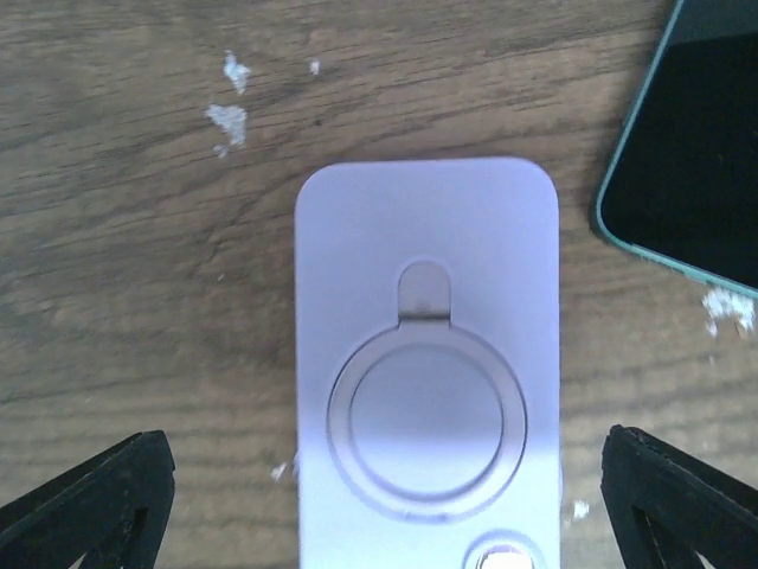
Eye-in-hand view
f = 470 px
L/R of the phone at (x=675, y=202) w.r.t. gripper = right
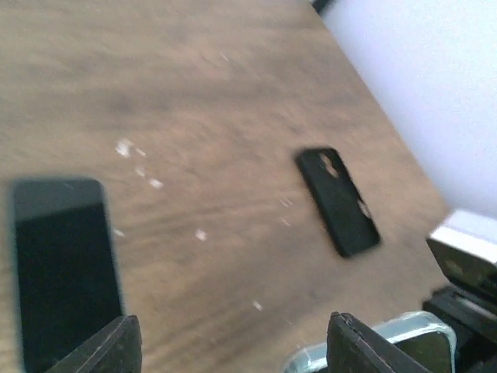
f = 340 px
L/R of the black phone case at (x=342, y=207) w.r.t. gripper = right
